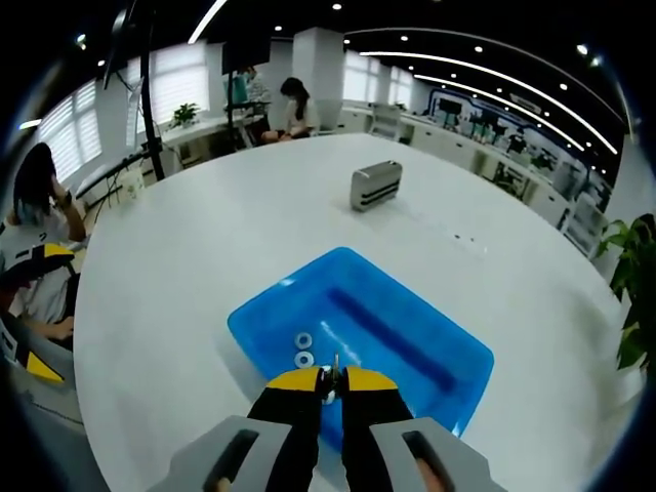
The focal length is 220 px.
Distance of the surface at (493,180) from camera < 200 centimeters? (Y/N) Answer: N
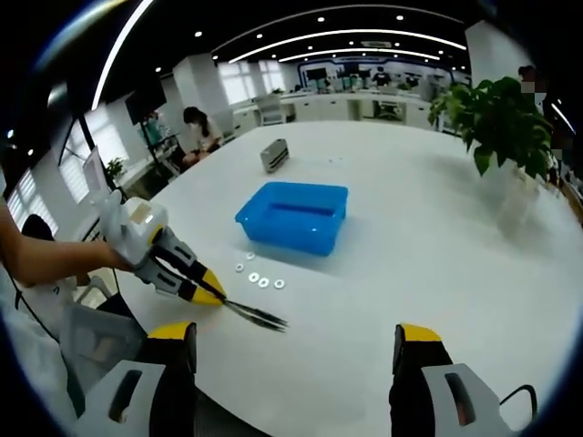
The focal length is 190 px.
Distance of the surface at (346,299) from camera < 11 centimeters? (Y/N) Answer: N
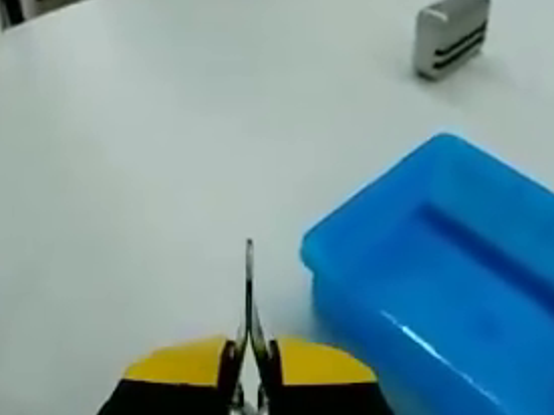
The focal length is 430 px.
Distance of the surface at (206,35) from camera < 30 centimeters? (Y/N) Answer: N
